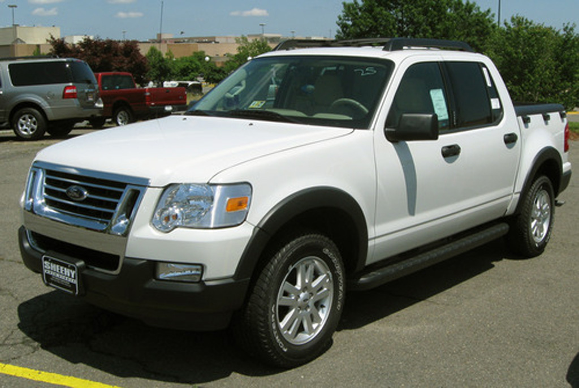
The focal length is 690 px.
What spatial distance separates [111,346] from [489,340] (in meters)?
2.38

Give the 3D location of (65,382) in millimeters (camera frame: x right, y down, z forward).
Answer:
(-1215, 1024, 3768)

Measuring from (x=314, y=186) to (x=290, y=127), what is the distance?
0.65 metres

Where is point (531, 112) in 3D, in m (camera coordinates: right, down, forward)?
(2.15, -0.72, 6.16)

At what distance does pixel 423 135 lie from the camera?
14.1 feet

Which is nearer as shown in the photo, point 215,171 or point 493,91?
point 215,171

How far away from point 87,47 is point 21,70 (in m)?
32.7

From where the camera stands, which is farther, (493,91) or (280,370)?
(493,91)

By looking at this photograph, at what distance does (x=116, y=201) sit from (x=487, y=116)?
3215 mm

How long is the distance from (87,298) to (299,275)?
117 cm

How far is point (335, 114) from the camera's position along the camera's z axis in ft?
15.2

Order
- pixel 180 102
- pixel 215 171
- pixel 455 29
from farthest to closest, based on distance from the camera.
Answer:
pixel 455 29 > pixel 180 102 > pixel 215 171

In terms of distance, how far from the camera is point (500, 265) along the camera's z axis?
246 inches

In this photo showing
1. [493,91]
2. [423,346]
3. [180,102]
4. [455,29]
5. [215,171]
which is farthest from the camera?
[455,29]

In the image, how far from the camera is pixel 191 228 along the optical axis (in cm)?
346

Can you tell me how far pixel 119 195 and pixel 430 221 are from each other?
88.3 inches

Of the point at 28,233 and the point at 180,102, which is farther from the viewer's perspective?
the point at 180,102

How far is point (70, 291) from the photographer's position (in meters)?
3.79

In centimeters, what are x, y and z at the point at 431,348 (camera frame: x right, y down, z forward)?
(88, 96, 430)

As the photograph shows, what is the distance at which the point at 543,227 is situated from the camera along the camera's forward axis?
21.3 ft

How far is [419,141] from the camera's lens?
15.4 ft

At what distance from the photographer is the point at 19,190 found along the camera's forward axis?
9.48m

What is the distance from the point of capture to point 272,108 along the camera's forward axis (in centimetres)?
490
